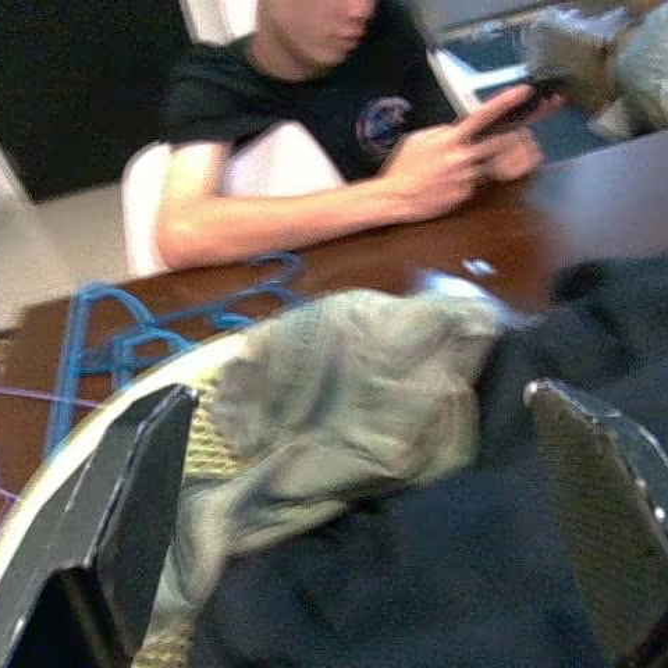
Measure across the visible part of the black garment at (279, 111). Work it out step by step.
True span ≈ 38.2 cm
Edge pixels: (162, 140), (432, 74)
Span in the image = √((432 - 162)² + (140 - 74)²) = 278 px
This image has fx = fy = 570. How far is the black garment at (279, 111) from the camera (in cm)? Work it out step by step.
Distance = focal length · true span / span in the image = 570 · 38.2 / 278 = 78.3 cm
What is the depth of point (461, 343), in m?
0.29
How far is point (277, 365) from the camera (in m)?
0.36
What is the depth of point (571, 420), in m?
0.10
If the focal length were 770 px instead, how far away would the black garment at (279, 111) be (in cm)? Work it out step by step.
Distance = focal length · true span / span in the image = 770 · 38.2 / 278 = 105.8 cm
